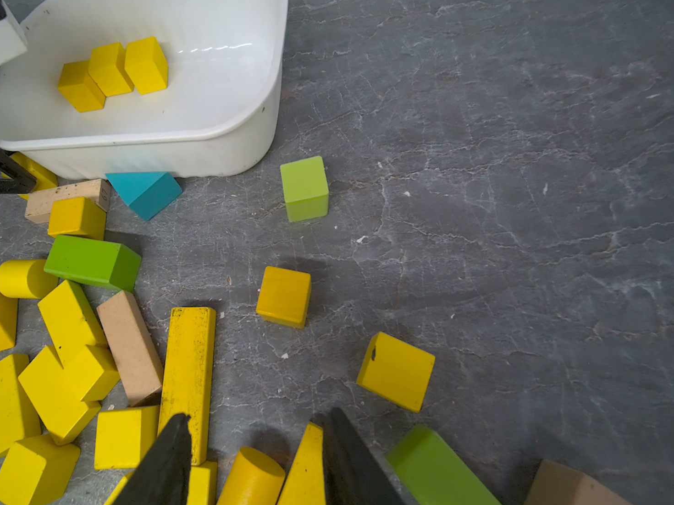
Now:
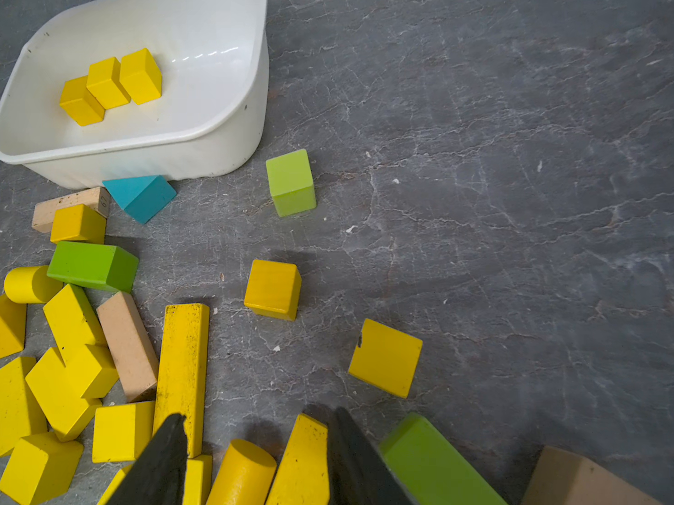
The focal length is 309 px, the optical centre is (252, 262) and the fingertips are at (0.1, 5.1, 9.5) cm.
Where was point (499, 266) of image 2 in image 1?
[505, 285]
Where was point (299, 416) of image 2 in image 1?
[308, 425]
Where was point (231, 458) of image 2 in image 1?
[240, 467]
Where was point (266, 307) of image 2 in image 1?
[279, 315]
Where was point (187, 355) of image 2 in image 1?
[194, 360]
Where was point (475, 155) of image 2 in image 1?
[484, 173]
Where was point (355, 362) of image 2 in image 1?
[367, 374]
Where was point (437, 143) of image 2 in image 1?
[447, 158]
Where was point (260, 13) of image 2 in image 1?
[281, 16]
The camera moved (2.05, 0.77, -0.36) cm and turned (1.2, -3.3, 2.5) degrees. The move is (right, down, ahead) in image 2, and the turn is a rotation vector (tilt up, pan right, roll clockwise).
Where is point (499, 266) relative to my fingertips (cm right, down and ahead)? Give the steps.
In image 1: (505, 285)
Lens distortion: small
Corrected for the turn = (505, 285) rotated by (-1.2, 3.3, -2.5) degrees = (538, 281)
Parallax in x = 538 − 499 = 39 px
Pixels from centre = 538 − 252 = 286 px
Depth = (focal length × move right − pixels from centre × move ahead) / parallax = (309 × 2.05 − 286 × (-0.36)) / 39 = (633.45 − (-102.96)) / 39 = 736.41 / 39 = 18.9 cm
Right of the camera = (x − centre x) × depth / focal length = (499 − 252) × 18.9 / 309 = 15.1 cm
Down from the camera = (y − centre y) × depth / focal length = (266 − 262) × 18.9 / 309 = 0.2 cm
From the fingertips = (right, down, depth) − fingertips = (15.1, 0.2, 18.9) − (0.1, 5.1, 9.5) = (15.0, -4.9, 9.4) cm
If I closed now, would that point be between the fingertips? no
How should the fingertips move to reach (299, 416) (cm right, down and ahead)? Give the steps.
In image 1: (308, 425)
Lens distortion: small
Corrected for the turn = (308, 425) rotated by (-1.2, 3.3, -2.5) degrees = (335, 432)
Parallax in x = 335 − 299 = 36 px
Pixels from centre = 335 − 252 = 83 px
Depth = (focal length × move right − pixels from centre × move ahead) / parallax = (309 × 2.05 − 83 × (-0.36)) / 36 = (633.45 − (-29.88)) / 36 = 663.33 / 36 = 18.4 cm
Right of the camera ≈ 2.8 cm
Down from the camera ≈ 8.6 cm
From the fingertips = (right, down, depth) − fingertips = (2.8, 8.6, 18.4) − (0.1, 5.1, 9.5) = (2.7, 3.5, 8.9) cm
If I closed now, would that point be between the fingertips? no
